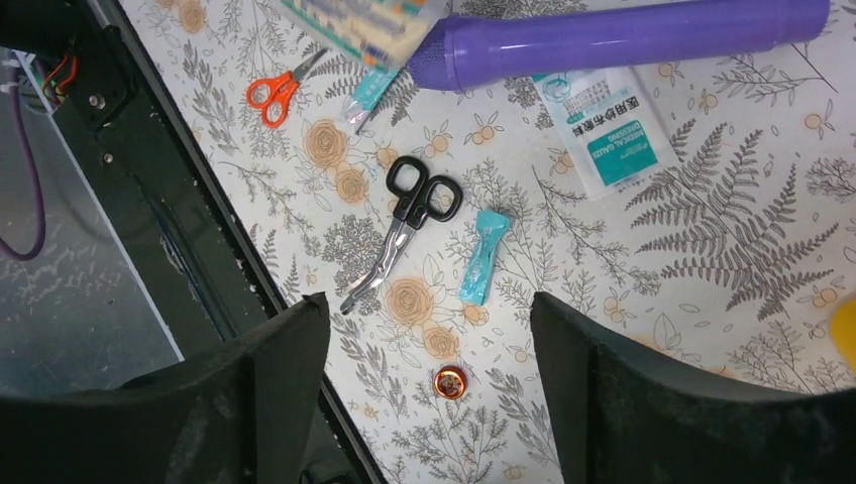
**Question:** Checking: how far is the white packet near (608, 123) from my camera right now? I need it in mm.
**Answer:** The white packet near (608, 123) has a depth from the camera of 288 mm.

**Question:** Find the left/right offset of the white packet near (608, 123) relative to the tips of the gripper. I need it in mm.
**Answer:** The horizontal offset in the image from the tool tip to the white packet near (608, 123) is 117 mm to the right.

